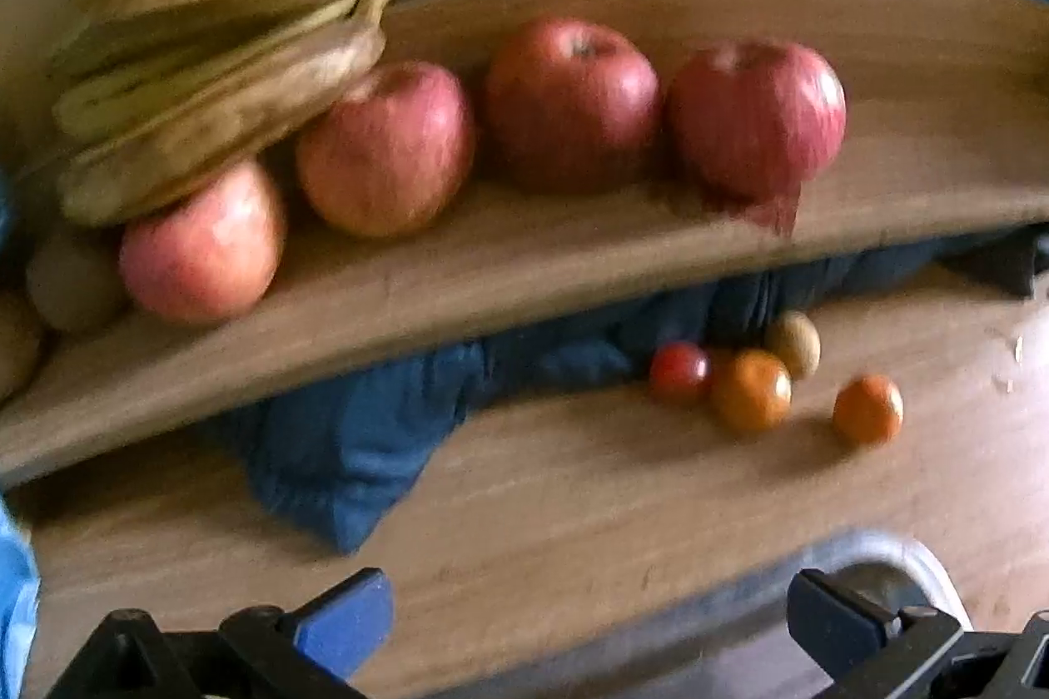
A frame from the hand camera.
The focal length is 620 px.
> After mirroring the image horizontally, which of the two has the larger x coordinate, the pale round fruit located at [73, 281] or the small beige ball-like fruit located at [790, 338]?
the pale round fruit
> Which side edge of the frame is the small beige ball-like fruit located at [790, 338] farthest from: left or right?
left
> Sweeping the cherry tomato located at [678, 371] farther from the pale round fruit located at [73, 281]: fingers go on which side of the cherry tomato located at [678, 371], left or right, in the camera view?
left
